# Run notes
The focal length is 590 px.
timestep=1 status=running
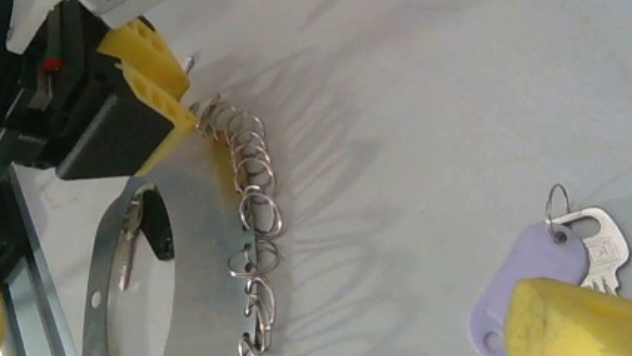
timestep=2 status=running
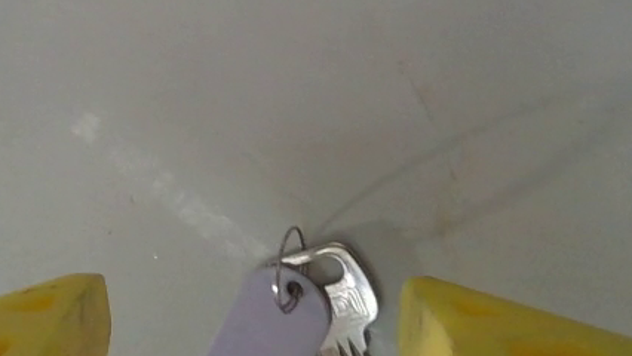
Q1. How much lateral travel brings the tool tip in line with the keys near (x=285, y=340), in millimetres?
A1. Best guess: 8 mm to the right.

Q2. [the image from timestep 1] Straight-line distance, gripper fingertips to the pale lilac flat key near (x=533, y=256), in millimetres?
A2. The fingertips are 132 mm from the pale lilac flat key near (x=533, y=256).

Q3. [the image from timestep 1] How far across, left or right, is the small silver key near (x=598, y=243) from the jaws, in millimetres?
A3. Roughly 106 mm to the right for the small silver key near (x=598, y=243).

